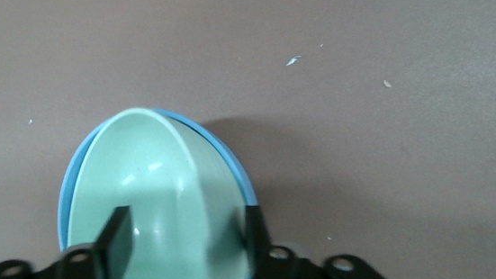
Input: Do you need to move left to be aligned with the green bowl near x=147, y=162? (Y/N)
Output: Y
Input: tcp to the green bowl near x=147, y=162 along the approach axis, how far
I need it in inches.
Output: 1.3 inches
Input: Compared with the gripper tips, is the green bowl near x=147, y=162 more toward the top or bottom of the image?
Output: top
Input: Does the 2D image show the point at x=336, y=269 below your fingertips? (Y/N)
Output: Y
